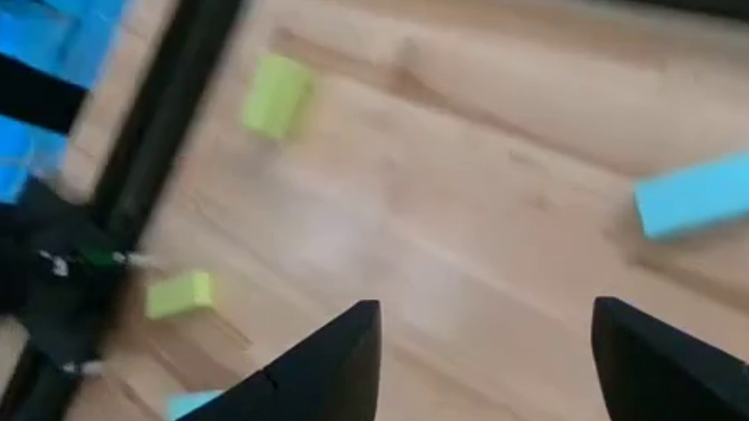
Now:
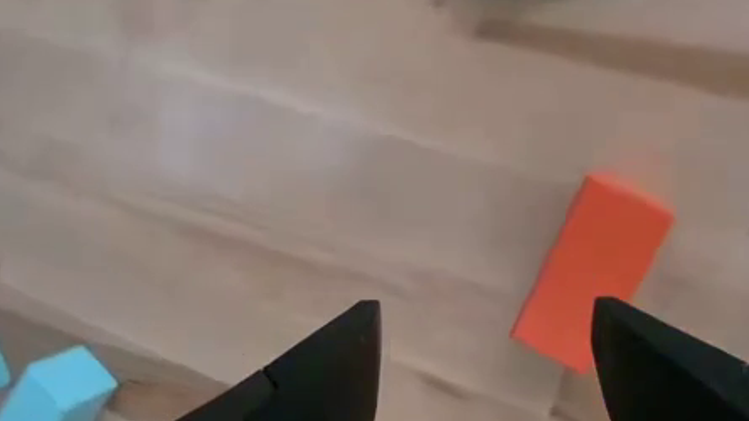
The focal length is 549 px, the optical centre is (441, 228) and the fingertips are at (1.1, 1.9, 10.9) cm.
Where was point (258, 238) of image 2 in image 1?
[448, 370]
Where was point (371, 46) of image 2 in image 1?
[556, 254]
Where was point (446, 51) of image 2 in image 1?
[607, 269]
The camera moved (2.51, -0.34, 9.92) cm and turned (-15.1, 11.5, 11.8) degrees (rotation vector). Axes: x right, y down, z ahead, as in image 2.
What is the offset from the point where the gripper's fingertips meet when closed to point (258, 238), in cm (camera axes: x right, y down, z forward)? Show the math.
In image 1: (448, 370)
Lens distortion: small
Corrected for the turn = (448, 370) rotated by (15.1, -11.5, -11.8) degrees = (352, 231)
Disparity in x = 352 - 258 = 94 px
Pixels from centre = 352 - 441 = -89 px
Depth = (focal length * move right - pixels from centre * move ahead) / disparity = (549 * 2.51 - (-89) * 9.92) / 94 = (1377.99 - (-882.88)) / 94 = 2260.87 / 94 = 24.1 cm
Right of the camera = (x - centre x) * depth / focal length = (258 - 441) * 24.1 / 549 = -8.0 cm
Down from the camera = (y - centre y) * depth / focal length = (238 - 228) * 24.1 / 549 = 0.4 cm
Offset = (right, down, depth) - fingertips = (-8.0, 0.4, 24.1) - (1.1, 1.9, 10.9) = (-9.1, -1.5, 13.2) cm
Is that point where the fingertips would close? no
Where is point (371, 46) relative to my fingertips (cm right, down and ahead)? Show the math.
In image 1: (556, 254)
Lens distortion: small
Corrected for the turn = (556, 254) rotated by (15.1, -11.5, -11.8) degrees = (434, 96)
Disparity in x = 434 - 371 = 63 px
Pixels from centre = 434 - 441 = -7 px
Depth = (focal length * move right - pixels from centre * move ahead) / disparity = (549 * 2.51 - (-7) * 9.92) / 63 = (1377.99 - (-69.44)) / 63 = 1447.43 / 63 = 23.0 cm
Right of the camera = (x - centre x) * depth / focal length = (371 - 441) * 23.0 / 549 = -2.9 cm
Down from the camera = (y - centre y) * depth / focal length = (46 - 228) * 23.0 / 549 = -7.6 cm
Offset = (right, down, depth) - fingertips = (-2.9, -7.6, 23.0) - (1.1, 1.9, 10.9) = (-4.0, -9.5, 12.1) cm
Is that point where the fingertips would close? no
